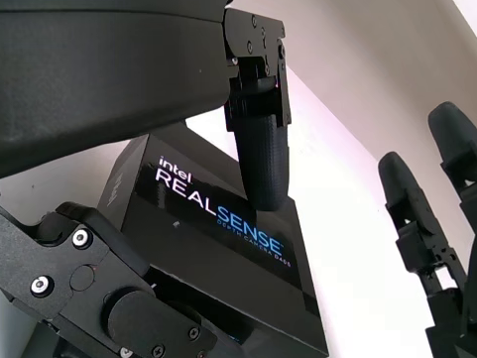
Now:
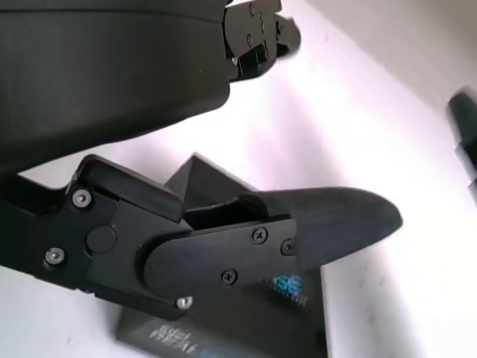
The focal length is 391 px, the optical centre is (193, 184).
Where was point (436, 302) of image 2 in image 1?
[361, 357]
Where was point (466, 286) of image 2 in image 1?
[389, 341]
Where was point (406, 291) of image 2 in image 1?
[332, 343]
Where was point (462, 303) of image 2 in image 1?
out of view
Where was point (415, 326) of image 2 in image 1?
out of view
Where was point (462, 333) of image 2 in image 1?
out of view
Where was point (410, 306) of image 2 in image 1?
out of view
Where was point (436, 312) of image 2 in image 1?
out of view
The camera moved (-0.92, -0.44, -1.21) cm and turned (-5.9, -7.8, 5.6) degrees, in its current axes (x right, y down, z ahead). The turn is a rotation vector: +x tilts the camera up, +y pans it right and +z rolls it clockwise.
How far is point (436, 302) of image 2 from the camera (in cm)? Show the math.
Same point in image 1: (361, 357)
Lens distortion: small
Corrected for the turn = (361, 357) rotated by (5.9, 7.8, -5.6) degrees = (435, 301)
Parallax in x = 435 - 436 = -1 px, too small to triangulate
Depth ≈ 34.1 cm
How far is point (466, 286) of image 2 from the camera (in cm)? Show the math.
Same point in image 1: (389, 341)
Lens distortion: small
Corrected for the turn = (389, 341) rotated by (5.9, 7.8, -5.6) degrees = (466, 284)
Parallax in y = 284 - 286 = -2 px, too small to triangulate
Depth ≈ 38.5 cm
